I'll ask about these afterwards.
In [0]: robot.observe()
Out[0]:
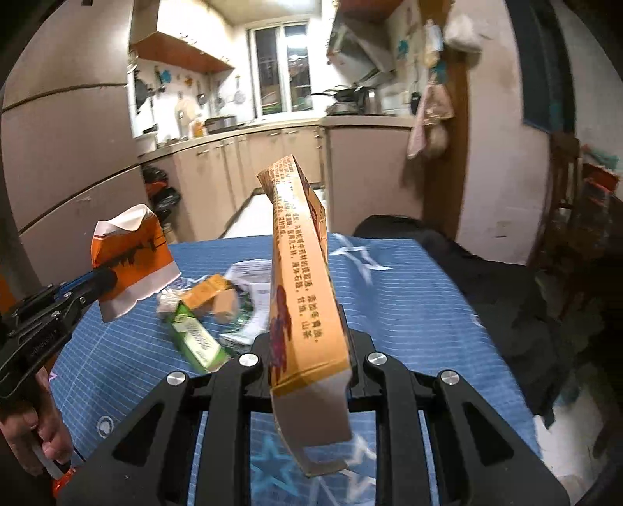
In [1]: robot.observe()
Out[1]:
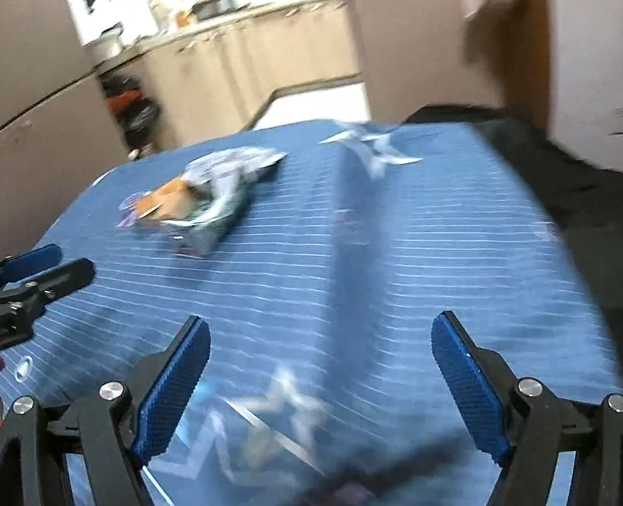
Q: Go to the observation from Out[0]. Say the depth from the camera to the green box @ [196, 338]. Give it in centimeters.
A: It's 27.3 cm away.
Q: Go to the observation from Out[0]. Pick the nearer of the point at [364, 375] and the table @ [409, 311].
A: Going with the point at [364, 375].
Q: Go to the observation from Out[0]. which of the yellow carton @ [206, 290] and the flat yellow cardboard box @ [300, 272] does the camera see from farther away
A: The yellow carton is deeper.
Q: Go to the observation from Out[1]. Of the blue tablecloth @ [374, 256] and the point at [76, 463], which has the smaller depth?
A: The point at [76, 463], I think.
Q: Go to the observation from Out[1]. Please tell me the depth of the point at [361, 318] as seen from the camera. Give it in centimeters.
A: Around 27.1 cm.
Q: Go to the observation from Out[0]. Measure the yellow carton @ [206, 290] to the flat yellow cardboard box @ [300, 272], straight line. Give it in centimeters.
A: Somewhere around 33.2 cm.
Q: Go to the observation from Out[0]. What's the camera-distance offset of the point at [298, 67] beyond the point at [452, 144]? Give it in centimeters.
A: The gap is 149.3 cm.
